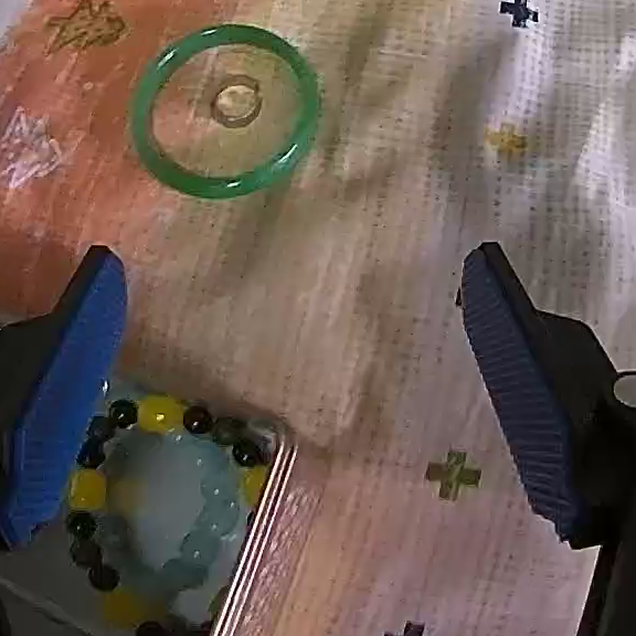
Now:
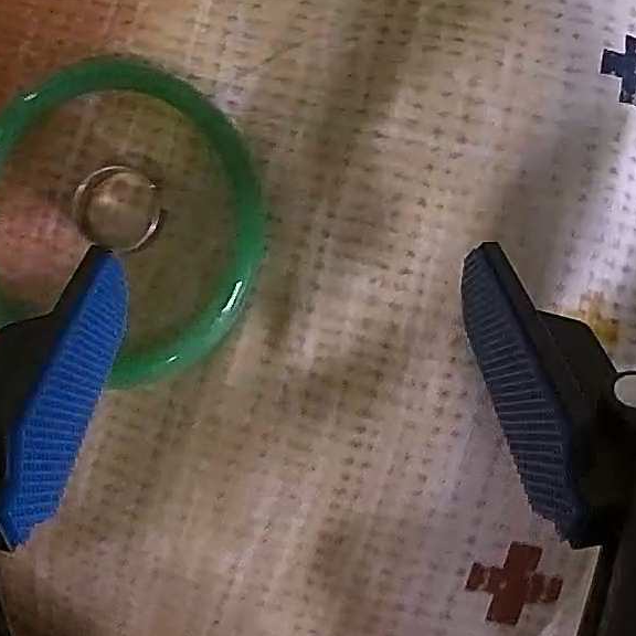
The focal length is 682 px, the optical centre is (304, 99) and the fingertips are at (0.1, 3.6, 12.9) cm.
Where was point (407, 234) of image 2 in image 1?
[399, 101]
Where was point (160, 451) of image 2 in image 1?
[259, 232]
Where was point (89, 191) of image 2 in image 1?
[214, 97]
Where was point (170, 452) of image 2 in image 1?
[265, 231]
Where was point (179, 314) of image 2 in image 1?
[268, 158]
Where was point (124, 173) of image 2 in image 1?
[234, 86]
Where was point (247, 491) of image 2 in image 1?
[314, 249]
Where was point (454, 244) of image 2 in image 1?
[425, 106]
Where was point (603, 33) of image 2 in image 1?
out of view
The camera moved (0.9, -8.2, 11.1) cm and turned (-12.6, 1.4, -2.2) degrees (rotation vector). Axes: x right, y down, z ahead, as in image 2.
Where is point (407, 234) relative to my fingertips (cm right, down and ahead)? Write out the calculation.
Match in image 1: (399, 101)
Lens distortion: small
Corrected for the turn = (399, 101) rotated by (12.6, -1.4, 2.2) degrees = (387, -48)
Disparity in y = -48 - 234 = -282 px
Pixels from centre = -48 - 99 = -147 px
Depth = (focal length · move down - pixels from centre · move ahead) / disparity = (682 · (-8.2) - (-147) · 11.1) / (-282) = (-5592.4 - (-1631.7)) / (-282) = -3960.7 / (-282) = 14.0 cm
Right of the camera = (x - centre x) · depth / focal length = (407 - 304) · 14.0 / 682 = 2.1 cm
Down from the camera = (y - centre y) · depth / focal length = (234 - 99) · 14.0 / 682 = 2.8 cm
From the fingertips = (right, down, depth) - fingertips = (2.1, 2.8, 14.0) - (0.1, 3.6, 12.9) = (2.0, -0.8, 1.1) cm
If I closed now, would that point be between the fingertips? maybe
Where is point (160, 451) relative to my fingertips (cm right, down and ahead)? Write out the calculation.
Match in image 1: (259, 232)
Lens distortion: too large to triangulate
Estimated depth ≈ 13.2 cm
Right of the camera ≈ -3.1 cm
Down from the camera ≈ 7.7 cm
From the fingertips = (right, down, depth) - fingertips = (-3.1, 7.7, 13.2) - (0.1, 3.6, 12.9) = (-3.2, 4.1, 0.3) cm
If I closed now, would that point be between the fingertips? no
